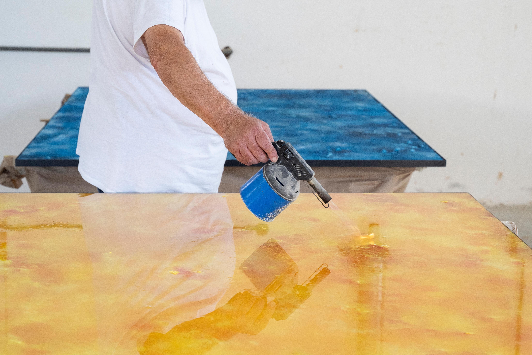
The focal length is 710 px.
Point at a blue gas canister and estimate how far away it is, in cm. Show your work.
Pixel: (280, 183)
Endpoints: (246, 206), (308, 164)
Apparent size = sqrt((308 - 246)^2 + (206 - 164)^2) = 75 px
True size ≈ 14.7 cm
Distance from the camera = focal length * true size / apparent size = 710 * 14.7 / 75 = 139.2 cm
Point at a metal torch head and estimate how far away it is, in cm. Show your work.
Pixel: (299, 168)
Endpoints: (275, 141), (328, 206)
Apparent size = sqrt((328 - 275)^2 + (206 - 141)^2) = 84 px
True size ≈ 16.2 cm
Distance from the camera = focal length * true size / apparent size = 710 * 16.2 / 84 = 136.9 cm
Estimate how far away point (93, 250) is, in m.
1.350
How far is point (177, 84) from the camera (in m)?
1.443
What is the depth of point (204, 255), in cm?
134.2
